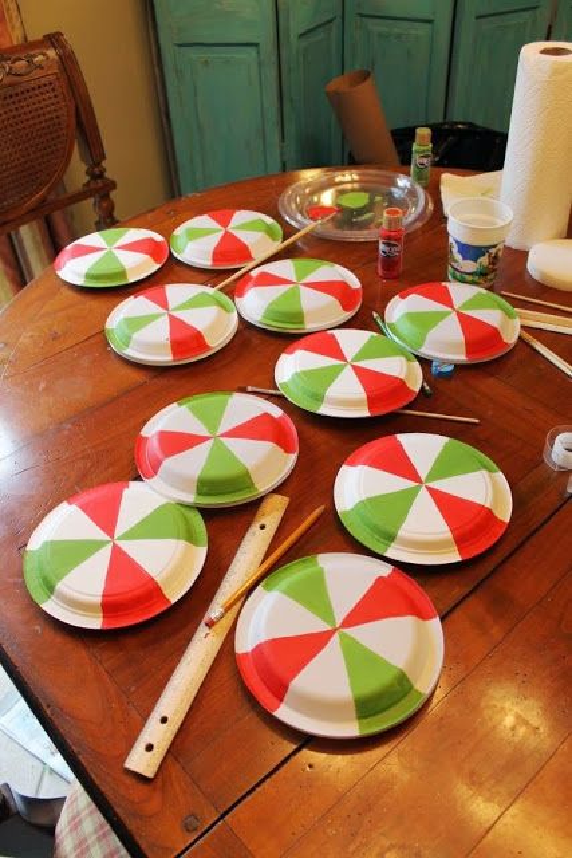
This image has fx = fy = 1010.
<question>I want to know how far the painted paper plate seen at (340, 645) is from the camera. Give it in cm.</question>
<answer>87.5 cm.</answer>
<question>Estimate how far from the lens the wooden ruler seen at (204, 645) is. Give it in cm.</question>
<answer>It's roughly 90.3 cm from the lens.</answer>
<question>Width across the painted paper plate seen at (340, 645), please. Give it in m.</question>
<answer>I'd estimate 0.181 m.</answer>
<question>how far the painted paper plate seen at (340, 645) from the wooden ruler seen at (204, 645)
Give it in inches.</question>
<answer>Best guess: 4.9 in.</answer>
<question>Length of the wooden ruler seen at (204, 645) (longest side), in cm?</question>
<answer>I'd guess 27.3 cm.</answer>
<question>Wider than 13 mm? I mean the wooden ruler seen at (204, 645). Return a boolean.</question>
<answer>true</answer>
